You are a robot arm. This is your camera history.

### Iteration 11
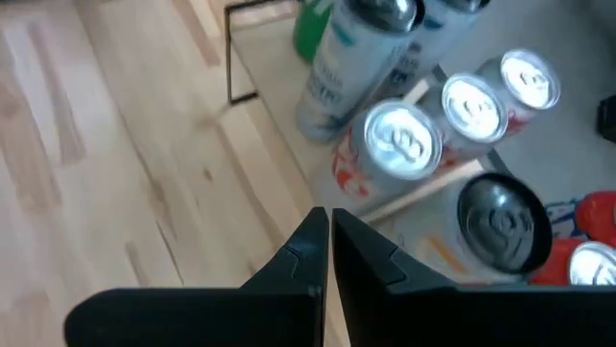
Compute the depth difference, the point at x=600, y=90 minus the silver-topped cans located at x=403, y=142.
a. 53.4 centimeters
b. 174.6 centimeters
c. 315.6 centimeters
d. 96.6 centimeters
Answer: b. 174.6 centimeters

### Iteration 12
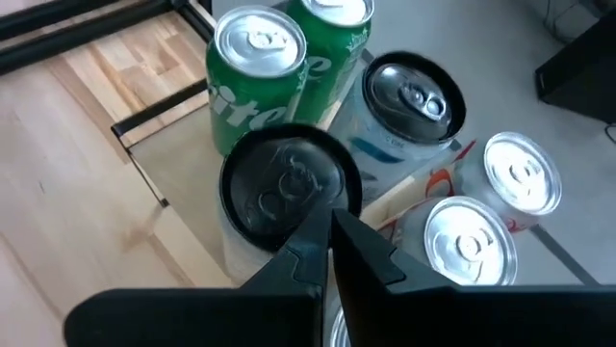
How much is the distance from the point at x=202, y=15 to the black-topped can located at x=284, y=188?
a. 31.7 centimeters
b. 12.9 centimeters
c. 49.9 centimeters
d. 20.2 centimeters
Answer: c. 49.9 centimeters

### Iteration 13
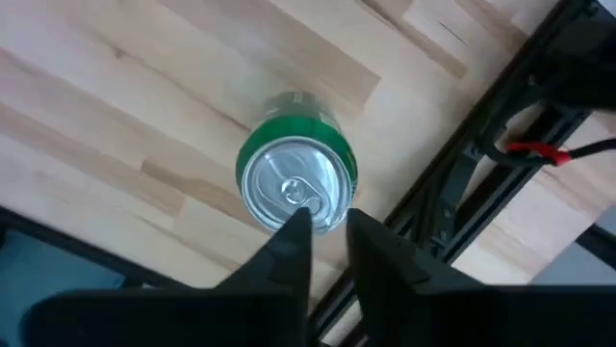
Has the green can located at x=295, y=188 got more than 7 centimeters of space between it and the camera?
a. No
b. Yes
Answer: b. Yes

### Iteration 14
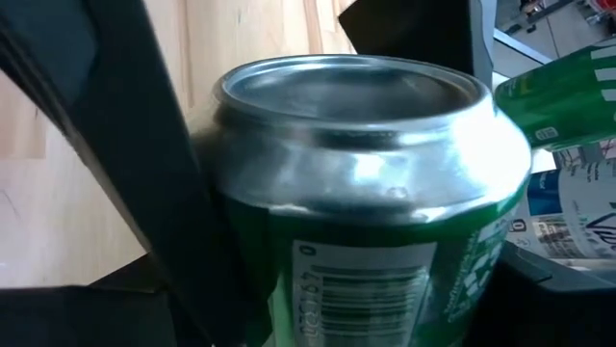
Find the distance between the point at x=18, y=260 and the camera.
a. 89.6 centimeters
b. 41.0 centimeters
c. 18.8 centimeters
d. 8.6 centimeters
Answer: c. 18.8 centimeters
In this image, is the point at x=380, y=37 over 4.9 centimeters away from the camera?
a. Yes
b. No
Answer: a. Yes

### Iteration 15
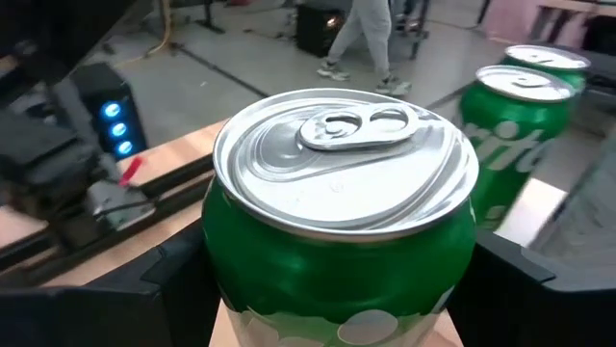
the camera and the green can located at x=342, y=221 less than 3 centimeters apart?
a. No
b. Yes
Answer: a. No
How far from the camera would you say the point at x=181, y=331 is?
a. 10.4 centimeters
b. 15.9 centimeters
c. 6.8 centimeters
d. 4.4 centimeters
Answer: c. 6.8 centimeters

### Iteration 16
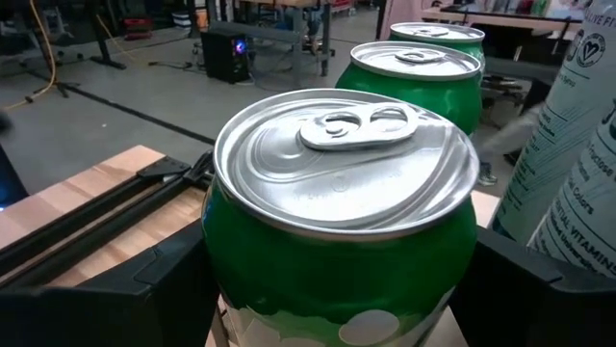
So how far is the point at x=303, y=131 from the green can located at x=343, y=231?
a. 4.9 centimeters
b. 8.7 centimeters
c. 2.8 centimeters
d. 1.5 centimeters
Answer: c. 2.8 centimeters
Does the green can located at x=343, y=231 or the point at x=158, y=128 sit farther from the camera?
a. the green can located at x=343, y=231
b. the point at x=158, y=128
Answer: b. the point at x=158, y=128
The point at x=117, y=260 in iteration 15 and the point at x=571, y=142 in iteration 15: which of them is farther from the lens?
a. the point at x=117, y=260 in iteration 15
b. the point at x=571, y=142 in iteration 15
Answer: b. the point at x=571, y=142 in iteration 15
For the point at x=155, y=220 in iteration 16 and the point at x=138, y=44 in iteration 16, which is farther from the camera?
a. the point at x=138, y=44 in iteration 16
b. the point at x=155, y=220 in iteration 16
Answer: a. the point at x=138, y=44 in iteration 16
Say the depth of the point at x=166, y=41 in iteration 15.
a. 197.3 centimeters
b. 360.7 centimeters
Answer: b. 360.7 centimeters
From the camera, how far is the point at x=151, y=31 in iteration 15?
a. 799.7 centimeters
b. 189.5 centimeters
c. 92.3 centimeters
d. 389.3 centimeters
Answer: d. 389.3 centimeters
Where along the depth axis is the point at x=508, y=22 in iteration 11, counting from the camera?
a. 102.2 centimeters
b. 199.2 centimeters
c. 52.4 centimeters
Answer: b. 199.2 centimeters
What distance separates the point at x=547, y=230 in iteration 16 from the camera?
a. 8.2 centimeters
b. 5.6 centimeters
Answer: a. 8.2 centimeters
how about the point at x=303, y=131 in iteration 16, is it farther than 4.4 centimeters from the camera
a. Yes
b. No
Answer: a. Yes
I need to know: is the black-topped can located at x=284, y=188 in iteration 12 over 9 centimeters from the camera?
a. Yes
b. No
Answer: a. Yes
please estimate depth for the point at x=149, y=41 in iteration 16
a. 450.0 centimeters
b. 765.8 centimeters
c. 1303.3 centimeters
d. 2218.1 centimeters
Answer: a. 450.0 centimeters
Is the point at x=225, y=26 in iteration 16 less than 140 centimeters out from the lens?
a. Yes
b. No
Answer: b. No
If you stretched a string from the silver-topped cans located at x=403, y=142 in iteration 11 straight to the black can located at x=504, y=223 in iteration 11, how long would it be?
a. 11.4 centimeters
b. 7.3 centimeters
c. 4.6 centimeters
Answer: b. 7.3 centimeters
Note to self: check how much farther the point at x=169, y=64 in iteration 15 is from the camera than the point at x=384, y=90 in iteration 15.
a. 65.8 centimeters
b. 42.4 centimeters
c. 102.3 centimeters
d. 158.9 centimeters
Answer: b. 42.4 centimeters
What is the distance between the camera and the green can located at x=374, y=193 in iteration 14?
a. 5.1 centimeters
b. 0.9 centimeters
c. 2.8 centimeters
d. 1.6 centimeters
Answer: a. 5.1 centimeters
